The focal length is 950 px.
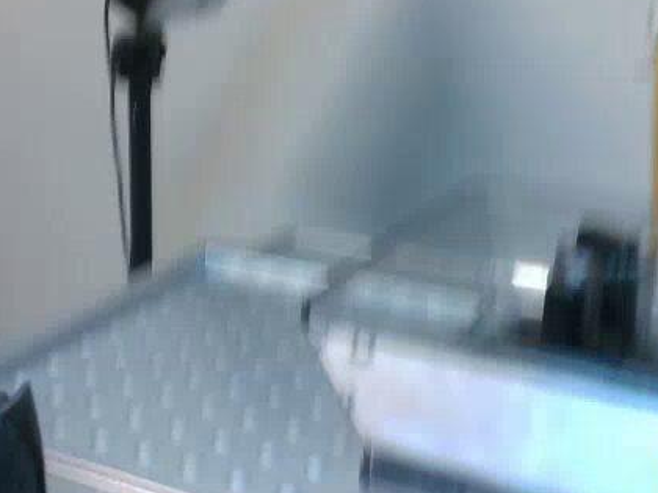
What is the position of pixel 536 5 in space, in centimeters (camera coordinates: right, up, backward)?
(24.7, 28.8, -113.6)

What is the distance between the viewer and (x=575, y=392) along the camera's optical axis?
25.1 centimetres

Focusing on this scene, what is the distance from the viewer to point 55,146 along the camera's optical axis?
5.114ft

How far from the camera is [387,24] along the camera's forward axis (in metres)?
1.237

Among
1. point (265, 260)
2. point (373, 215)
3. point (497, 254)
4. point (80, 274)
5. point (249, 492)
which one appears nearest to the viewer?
point (249, 492)

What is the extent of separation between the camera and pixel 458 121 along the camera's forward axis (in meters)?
1.222

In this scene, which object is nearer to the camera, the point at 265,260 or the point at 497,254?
the point at 497,254

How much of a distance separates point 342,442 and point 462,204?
0.117 m

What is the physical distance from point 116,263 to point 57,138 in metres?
0.225

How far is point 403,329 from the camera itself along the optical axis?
0.276 m

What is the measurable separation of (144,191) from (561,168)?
50.2 cm

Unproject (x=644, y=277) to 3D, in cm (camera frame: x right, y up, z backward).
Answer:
(11.0, -1.1, -33.5)

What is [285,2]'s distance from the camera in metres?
1.303

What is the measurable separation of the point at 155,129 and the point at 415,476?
4.053 ft

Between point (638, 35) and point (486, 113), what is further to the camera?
point (486, 113)

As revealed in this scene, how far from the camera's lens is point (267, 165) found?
138.8 centimetres

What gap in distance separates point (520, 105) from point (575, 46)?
0.319ft

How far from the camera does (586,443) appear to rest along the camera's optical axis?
10.16 inches

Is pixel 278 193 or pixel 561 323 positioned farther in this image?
pixel 278 193

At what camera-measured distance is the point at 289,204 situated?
138.7 cm

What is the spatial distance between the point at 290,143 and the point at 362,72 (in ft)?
0.513

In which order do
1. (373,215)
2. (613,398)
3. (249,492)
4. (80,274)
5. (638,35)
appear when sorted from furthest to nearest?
(80,274)
(373,215)
(638,35)
(249,492)
(613,398)

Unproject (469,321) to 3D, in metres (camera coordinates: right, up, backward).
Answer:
(0.053, -0.029, -0.364)
